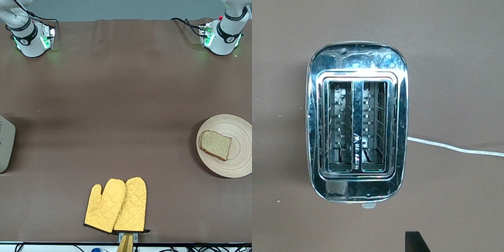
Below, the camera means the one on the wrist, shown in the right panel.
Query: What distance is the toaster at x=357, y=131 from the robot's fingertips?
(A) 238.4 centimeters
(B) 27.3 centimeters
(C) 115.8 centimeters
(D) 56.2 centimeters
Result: (B)
